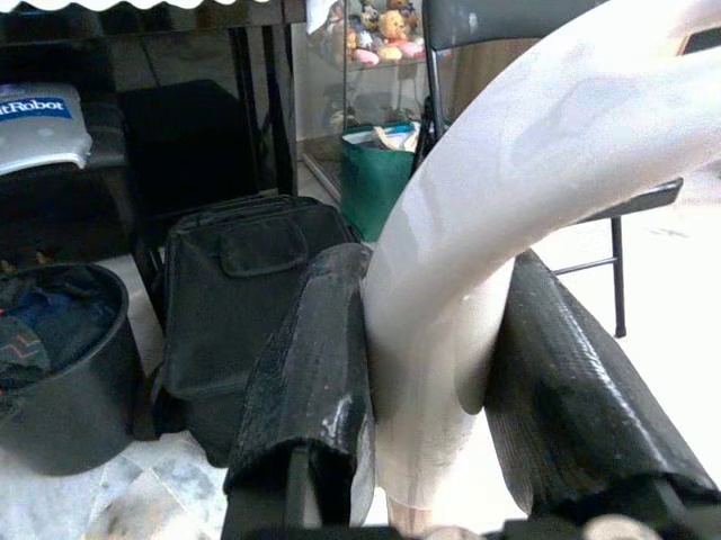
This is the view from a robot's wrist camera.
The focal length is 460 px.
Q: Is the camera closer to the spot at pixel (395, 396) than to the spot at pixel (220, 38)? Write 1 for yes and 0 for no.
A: 1
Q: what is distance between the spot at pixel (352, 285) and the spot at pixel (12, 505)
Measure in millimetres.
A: about 953 mm
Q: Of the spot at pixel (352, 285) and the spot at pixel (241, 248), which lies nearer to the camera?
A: the spot at pixel (352, 285)
